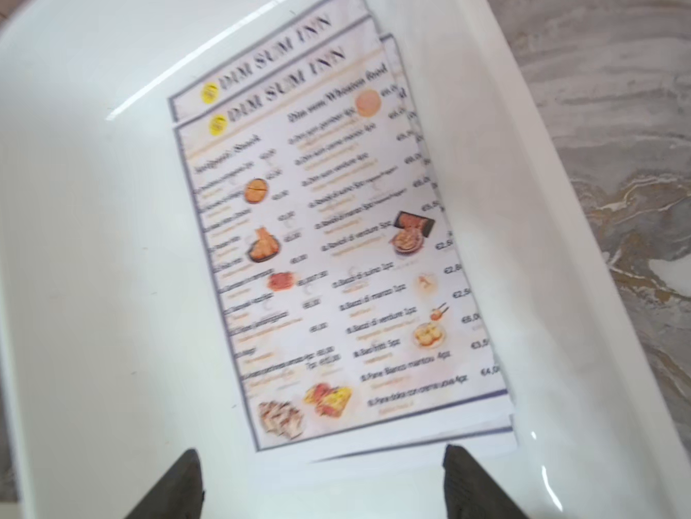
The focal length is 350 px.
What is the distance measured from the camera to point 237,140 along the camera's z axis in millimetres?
222

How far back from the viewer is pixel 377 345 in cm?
18.4

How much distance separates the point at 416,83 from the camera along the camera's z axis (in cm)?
19.4

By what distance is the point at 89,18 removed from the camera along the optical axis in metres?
0.19

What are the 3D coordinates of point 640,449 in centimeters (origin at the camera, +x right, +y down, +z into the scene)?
(8.7, 5.2, 10.5)

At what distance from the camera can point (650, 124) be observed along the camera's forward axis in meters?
0.16

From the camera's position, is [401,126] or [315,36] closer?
[401,126]

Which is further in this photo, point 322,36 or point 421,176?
point 322,36

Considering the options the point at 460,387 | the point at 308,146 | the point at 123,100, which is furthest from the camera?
the point at 123,100

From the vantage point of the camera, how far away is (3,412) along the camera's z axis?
0.872 ft

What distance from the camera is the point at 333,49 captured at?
209 millimetres

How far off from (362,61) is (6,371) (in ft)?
0.79

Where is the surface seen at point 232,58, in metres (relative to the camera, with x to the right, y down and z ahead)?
(-0.075, -0.123, 0.229)

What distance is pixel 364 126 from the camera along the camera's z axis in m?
0.20

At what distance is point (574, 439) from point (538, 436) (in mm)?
15

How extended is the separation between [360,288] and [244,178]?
0.10 metres

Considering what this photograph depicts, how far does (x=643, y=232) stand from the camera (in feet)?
0.53

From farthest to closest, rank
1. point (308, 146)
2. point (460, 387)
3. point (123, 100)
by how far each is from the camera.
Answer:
point (123, 100)
point (308, 146)
point (460, 387)

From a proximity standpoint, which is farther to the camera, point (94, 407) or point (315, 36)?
point (315, 36)

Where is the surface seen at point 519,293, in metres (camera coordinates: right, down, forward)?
(0.078, 0.015, 0.160)

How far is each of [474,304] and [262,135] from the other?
155mm

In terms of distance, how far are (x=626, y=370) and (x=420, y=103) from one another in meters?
0.15

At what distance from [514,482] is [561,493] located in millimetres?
18
